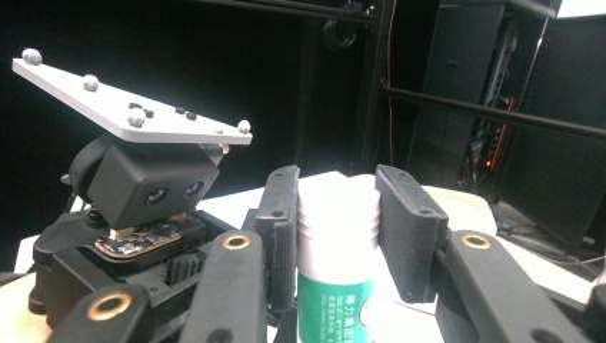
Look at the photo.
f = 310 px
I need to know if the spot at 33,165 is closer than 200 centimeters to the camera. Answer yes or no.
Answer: Yes
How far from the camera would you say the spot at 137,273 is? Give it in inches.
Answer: 4.7 inches
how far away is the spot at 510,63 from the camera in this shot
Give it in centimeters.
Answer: 175.6 centimeters
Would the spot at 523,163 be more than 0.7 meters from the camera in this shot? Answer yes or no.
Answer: Yes
